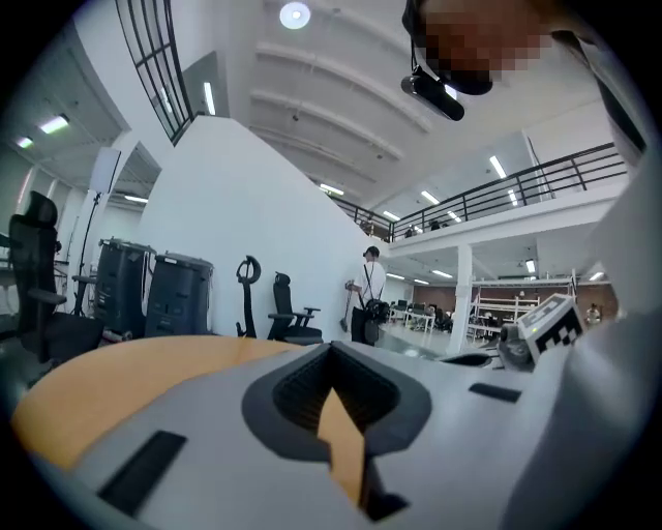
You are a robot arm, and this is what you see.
[request] does the point at (192,263) sit closer to the lens than the point at (311,242) does
Answer yes or no.
[reply] yes
[request] Which sits further from the lens, the point at (282,146) or the point at (194,253)?
[reply] point at (282,146)
[request] Compute the depth of the point at (219,318) in camera coordinates. Give it in m. Leave out the unit.
[reply] 1.82
[request] How far off is the point at (209,177) from whoever took this picture, in m? Leave out the unit.
[reply] 1.86
[request] the depth at the point at (242,180), in m? Leave out the unit.
[reply] 2.10
[request] Length of the straight line joining the point at (194,253) and the point at (219,318), in m? Leave out the unit.
[reply] 0.97
